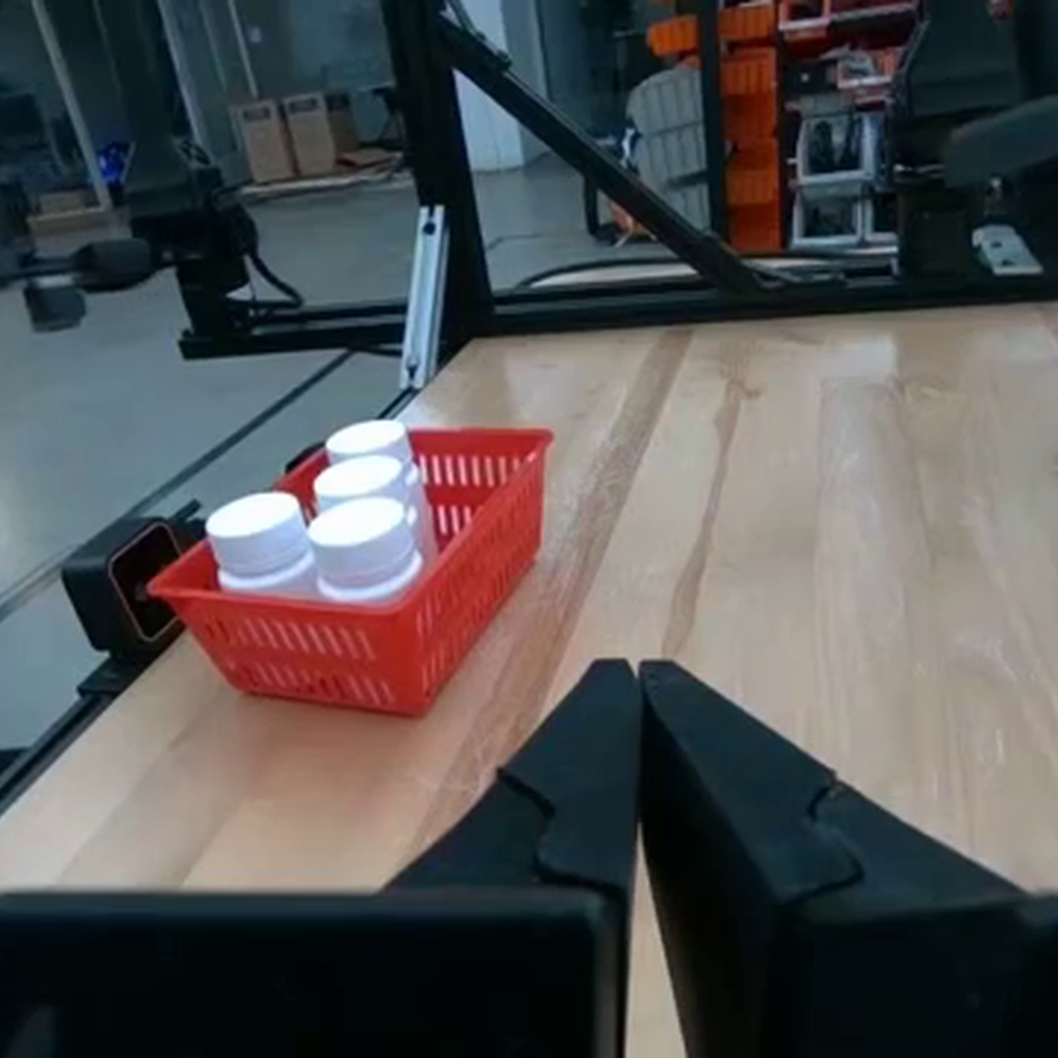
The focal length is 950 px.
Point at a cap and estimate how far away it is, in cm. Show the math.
Location: (254, 527)
Edges: (215, 548), (301, 519)
Size in pixels = sqrt((301 - 215)^2 + (548 - 519)^2) = 91 px
Physical size: about 3.3 cm
Depth = focal length * physical size / size in pixels = 950 * 3.3 / 91 = 34.5 cm
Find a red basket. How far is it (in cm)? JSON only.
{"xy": [318, 650], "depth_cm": 34.7}
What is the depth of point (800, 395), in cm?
57.3
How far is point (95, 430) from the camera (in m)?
3.288
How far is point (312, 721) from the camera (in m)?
0.364
